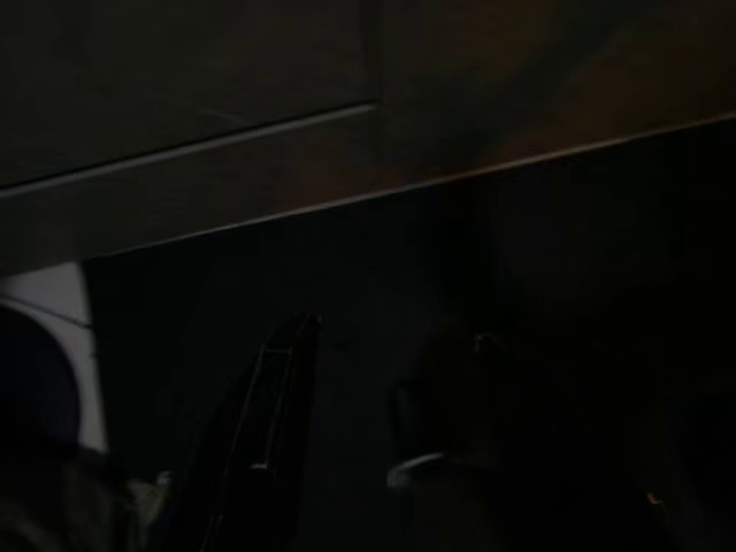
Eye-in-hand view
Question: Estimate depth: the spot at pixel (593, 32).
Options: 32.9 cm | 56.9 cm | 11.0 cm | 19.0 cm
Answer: 32.9 cm

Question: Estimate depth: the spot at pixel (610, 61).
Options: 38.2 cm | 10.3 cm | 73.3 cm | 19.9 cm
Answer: 38.2 cm

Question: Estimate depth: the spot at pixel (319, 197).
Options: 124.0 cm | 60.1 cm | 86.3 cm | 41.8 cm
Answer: 60.1 cm

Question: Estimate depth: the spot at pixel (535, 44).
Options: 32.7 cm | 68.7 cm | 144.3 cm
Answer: 32.7 cm

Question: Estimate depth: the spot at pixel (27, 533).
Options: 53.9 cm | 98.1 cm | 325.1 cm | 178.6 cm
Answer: 53.9 cm

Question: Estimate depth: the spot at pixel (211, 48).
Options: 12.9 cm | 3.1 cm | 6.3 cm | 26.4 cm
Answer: 26.4 cm

